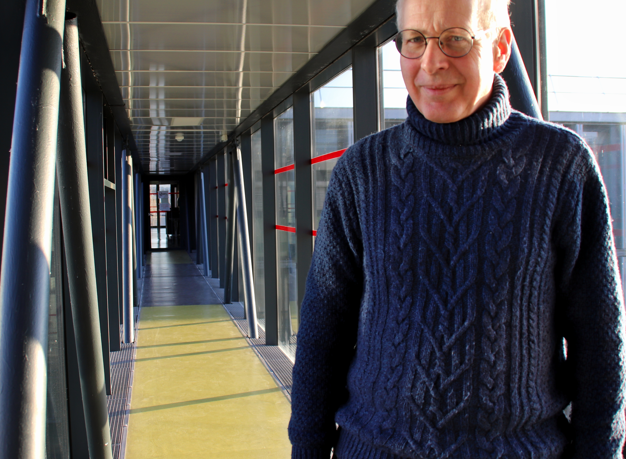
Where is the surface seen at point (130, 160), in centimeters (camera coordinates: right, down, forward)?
(-267, -102, 896)

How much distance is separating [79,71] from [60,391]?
154cm

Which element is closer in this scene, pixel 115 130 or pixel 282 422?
pixel 282 422

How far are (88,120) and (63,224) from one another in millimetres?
2682

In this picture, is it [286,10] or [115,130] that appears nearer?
[286,10]

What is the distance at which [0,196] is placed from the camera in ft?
6.14

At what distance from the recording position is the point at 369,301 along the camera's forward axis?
41.6 inches

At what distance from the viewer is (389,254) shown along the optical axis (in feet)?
3.32

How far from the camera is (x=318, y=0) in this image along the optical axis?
2.89 metres

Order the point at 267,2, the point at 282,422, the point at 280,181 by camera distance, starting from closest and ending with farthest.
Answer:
the point at 267,2 → the point at 282,422 → the point at 280,181

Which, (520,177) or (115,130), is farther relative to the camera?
(115,130)

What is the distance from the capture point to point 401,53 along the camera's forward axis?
1066 mm

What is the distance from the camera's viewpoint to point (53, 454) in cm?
274

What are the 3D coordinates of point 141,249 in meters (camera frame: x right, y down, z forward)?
(-4.37, 0.51, 15.54)

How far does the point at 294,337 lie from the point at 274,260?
2.76 ft

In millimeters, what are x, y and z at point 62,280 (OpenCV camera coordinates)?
(-1221, 252, 2966)

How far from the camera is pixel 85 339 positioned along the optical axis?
251 centimetres

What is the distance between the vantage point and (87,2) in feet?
9.24

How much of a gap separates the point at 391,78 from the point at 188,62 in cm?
144

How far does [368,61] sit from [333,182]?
2.67m

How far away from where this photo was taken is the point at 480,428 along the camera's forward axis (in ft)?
3.11

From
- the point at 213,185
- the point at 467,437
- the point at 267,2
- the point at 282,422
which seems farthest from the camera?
the point at 213,185

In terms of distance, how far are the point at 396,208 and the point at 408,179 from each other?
0.05m
